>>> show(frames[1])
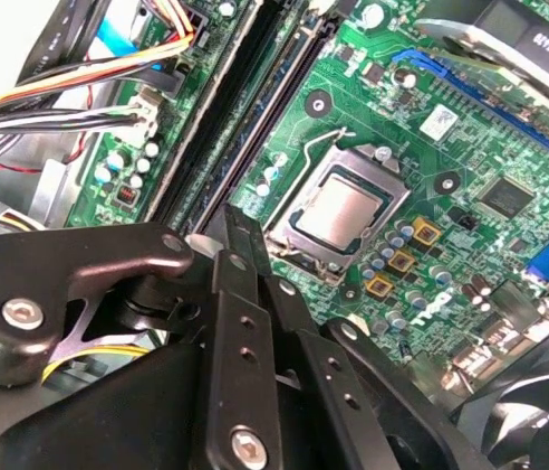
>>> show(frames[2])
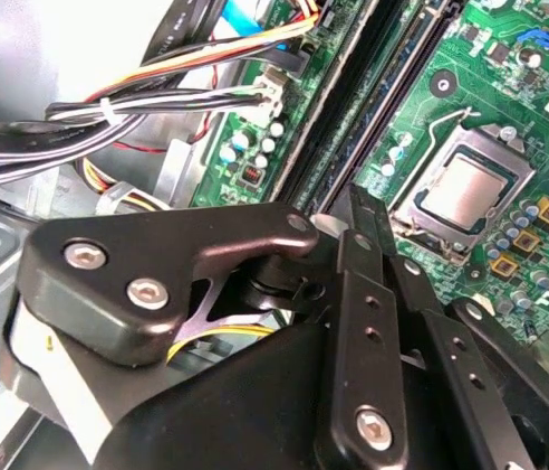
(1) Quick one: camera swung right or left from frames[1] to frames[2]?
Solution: left
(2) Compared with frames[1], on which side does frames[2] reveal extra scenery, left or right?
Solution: left
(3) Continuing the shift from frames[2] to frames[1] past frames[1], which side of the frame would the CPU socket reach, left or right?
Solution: left
